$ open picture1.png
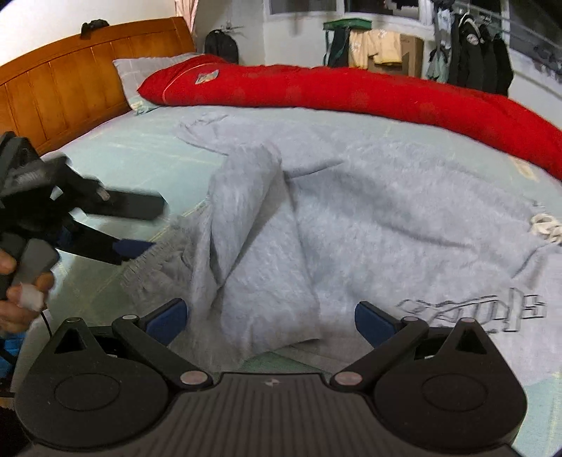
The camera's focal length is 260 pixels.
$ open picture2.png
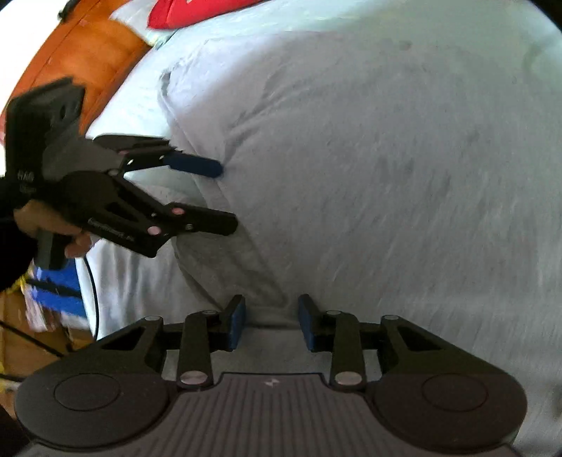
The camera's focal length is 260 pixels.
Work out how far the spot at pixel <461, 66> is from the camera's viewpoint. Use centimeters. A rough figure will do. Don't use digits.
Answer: Fifteen centimetres.
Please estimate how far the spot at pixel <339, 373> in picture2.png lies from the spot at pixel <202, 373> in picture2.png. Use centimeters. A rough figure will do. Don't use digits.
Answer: Four centimetres.
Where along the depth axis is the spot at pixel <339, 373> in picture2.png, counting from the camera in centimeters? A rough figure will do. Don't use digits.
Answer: Six centimetres.
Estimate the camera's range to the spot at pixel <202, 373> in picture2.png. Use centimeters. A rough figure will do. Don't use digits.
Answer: Six centimetres.
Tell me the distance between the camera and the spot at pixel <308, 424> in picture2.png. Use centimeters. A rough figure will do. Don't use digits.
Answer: Five centimetres.
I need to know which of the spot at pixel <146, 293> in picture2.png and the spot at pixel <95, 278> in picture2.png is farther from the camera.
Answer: The spot at pixel <95, 278> in picture2.png.
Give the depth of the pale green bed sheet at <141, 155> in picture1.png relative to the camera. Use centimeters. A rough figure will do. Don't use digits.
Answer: Fifty-five centimetres.
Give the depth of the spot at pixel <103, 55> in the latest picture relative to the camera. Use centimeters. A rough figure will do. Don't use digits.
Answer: Ninety centimetres.
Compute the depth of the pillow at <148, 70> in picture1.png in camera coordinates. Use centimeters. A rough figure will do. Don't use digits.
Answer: One hundred eight centimetres.
